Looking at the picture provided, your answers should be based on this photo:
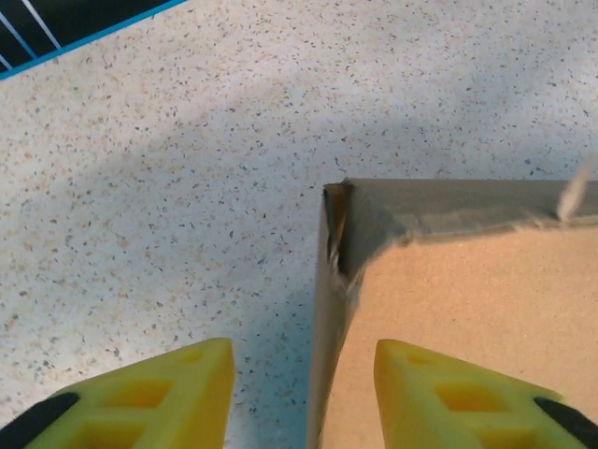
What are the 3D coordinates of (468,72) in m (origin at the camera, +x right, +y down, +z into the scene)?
(0.133, -0.118, 0.282)

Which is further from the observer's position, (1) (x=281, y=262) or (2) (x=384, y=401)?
(1) (x=281, y=262)

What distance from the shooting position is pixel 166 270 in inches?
8.56

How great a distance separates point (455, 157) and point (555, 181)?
0.240 ft

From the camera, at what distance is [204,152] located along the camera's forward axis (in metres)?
0.243

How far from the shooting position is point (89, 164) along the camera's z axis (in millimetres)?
235

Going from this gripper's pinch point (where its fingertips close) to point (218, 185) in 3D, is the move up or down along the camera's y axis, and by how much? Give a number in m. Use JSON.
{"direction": "up", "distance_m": 0.059}

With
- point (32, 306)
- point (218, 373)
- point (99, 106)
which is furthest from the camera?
point (99, 106)

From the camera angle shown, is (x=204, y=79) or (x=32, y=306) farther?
(x=204, y=79)

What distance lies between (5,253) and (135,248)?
0.246ft

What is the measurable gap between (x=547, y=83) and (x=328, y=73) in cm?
17.5

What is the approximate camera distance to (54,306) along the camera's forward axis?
0.206m

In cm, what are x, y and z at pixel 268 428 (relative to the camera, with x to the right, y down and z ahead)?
(-1.6, 11.1, 19.5)

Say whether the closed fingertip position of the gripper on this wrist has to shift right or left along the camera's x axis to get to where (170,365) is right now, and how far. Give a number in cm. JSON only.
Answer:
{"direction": "left", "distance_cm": 2.8}

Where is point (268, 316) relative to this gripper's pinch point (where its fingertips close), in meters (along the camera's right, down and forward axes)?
(-0.019, 0.020, 0.121)

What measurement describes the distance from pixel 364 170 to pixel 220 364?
191 millimetres

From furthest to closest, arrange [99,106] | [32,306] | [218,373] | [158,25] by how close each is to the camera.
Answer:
[158,25] > [99,106] > [32,306] > [218,373]

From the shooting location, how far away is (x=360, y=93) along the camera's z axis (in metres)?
0.268

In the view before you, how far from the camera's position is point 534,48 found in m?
0.295

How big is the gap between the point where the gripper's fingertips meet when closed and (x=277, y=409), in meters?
0.126

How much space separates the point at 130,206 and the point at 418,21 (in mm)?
263

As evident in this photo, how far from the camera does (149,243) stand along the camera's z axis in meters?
0.222

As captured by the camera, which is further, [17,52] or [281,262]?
[17,52]

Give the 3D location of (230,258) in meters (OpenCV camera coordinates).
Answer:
(-0.042, 0.021, 0.222)

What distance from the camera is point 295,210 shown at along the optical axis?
235 millimetres

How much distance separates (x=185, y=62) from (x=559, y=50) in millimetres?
300

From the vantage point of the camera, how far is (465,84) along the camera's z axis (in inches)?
10.94
